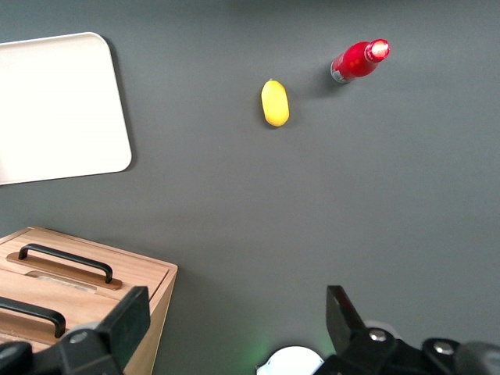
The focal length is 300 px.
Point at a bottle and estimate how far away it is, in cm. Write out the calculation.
Location: (360, 60)
Edge pixels: (353, 45), (367, 73)
Size in the image = sqrt((367 - 353)^2 + (73 - 45)^2) = 31 px
True size: about 4.8 cm
Distance = focal length * true size / size in the image = 300 * 4.8 / 31 = 46.5 cm
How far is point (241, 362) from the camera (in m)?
0.72
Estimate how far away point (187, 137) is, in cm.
60.3
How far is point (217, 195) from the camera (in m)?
0.63
